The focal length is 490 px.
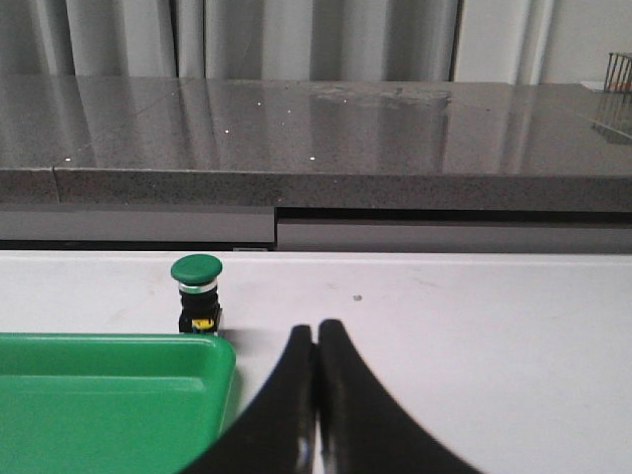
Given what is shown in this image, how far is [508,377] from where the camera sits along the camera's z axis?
38.8 centimetres

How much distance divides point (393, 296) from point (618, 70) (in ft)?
2.742

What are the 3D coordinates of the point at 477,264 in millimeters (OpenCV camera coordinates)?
(177, 30, 546)

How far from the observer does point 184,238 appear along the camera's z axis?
1.853ft

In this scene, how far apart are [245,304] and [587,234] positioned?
1.279ft

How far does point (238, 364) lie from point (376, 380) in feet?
1.060

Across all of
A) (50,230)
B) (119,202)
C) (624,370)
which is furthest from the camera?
(50,230)

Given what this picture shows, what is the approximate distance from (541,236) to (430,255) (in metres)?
0.127

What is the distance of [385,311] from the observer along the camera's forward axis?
461mm

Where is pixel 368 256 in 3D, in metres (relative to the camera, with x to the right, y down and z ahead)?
(0.059, 0.022, 0.555)

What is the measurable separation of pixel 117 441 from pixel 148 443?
21mm

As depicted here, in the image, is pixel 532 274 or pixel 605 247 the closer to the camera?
pixel 532 274

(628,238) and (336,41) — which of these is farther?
(336,41)

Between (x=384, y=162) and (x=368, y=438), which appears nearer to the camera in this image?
(x=368, y=438)

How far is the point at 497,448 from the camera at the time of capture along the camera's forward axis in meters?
0.328

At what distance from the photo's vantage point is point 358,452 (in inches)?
2.60

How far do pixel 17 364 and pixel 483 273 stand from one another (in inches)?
17.07

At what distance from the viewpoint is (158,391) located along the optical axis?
367 mm

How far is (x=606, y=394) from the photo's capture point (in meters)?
0.375

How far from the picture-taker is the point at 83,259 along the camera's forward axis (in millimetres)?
540

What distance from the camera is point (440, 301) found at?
478 millimetres

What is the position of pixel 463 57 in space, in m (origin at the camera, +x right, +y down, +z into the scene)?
(0.318, -0.386, 1.065)

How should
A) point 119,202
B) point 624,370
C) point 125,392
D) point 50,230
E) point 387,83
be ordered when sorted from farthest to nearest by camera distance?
1. point 387,83
2. point 50,230
3. point 119,202
4. point 624,370
5. point 125,392
